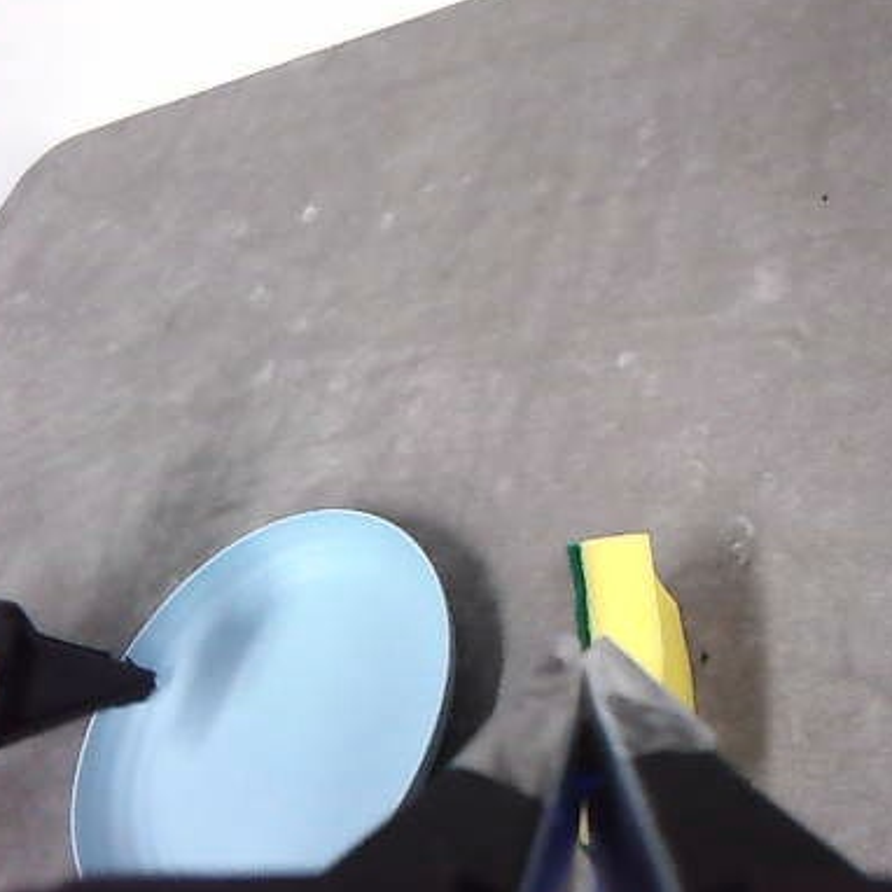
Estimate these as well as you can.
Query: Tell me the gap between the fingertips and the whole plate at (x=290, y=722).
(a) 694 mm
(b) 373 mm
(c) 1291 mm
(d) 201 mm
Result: b
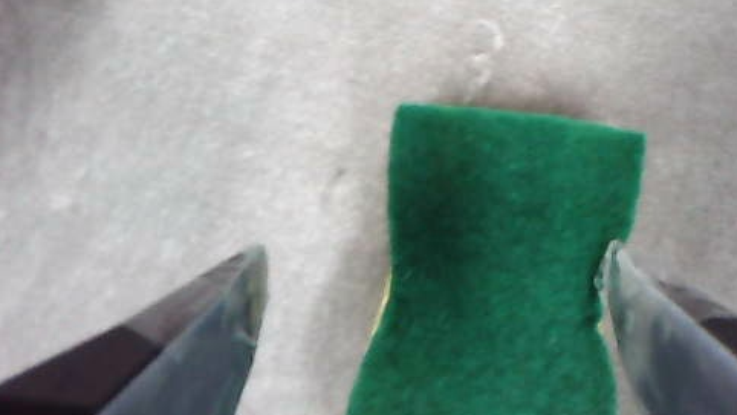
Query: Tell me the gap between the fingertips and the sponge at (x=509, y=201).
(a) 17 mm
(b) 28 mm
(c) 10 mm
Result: b
